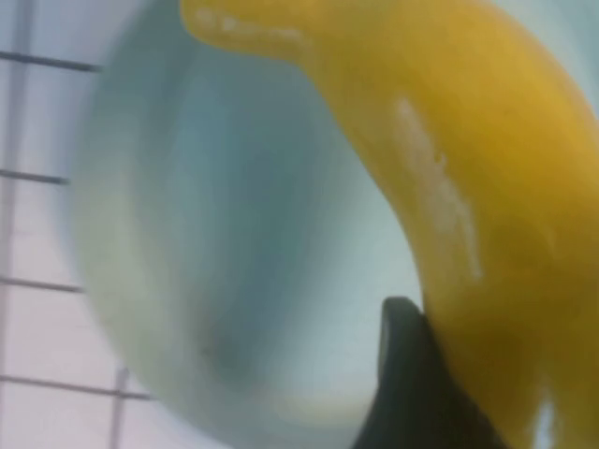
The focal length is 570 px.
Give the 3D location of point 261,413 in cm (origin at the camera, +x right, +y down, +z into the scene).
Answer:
(-1.4, 6.8, 21.8)

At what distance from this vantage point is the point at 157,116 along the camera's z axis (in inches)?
7.55

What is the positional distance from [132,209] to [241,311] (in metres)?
0.05

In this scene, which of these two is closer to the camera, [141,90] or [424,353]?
[424,353]

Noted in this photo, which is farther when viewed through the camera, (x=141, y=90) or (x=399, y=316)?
(x=141, y=90)

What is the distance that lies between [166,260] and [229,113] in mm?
57

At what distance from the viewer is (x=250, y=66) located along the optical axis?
0.19m

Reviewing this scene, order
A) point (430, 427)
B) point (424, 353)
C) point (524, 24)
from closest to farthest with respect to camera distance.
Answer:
point (430, 427) → point (424, 353) → point (524, 24)

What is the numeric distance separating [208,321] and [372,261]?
0.210 feet

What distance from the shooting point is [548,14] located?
0.18m

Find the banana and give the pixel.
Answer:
[449, 179]

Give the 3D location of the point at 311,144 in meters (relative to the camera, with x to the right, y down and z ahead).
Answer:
(0.005, -0.032, 0.194)

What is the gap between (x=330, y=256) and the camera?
0.20 meters

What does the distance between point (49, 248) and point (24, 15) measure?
0.261 ft

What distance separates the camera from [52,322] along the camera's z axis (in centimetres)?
21.2

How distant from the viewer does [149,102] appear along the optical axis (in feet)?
0.62

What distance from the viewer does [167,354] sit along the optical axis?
21.0 cm

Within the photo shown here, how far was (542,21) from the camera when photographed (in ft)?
0.59
